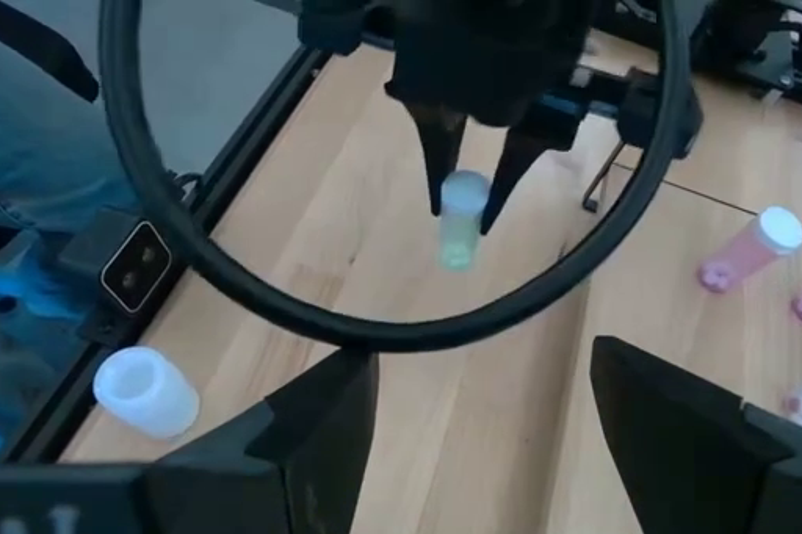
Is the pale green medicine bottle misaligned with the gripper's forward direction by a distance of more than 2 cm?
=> No
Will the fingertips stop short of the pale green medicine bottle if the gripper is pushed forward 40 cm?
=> No
